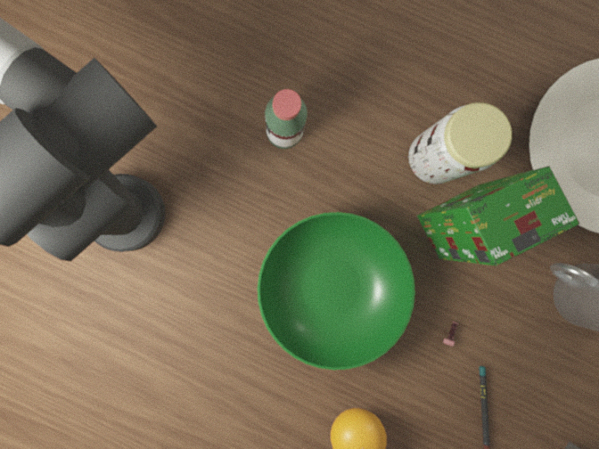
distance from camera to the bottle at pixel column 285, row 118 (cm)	51
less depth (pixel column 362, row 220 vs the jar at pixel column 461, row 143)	jar at pixel column 461, row 143
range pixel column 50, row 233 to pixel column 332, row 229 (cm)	33
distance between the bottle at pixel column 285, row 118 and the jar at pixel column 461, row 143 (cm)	19
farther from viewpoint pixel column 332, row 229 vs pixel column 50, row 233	pixel column 332, row 229
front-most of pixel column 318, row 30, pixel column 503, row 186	pixel column 503, row 186
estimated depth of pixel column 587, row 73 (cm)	64
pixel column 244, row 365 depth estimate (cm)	62
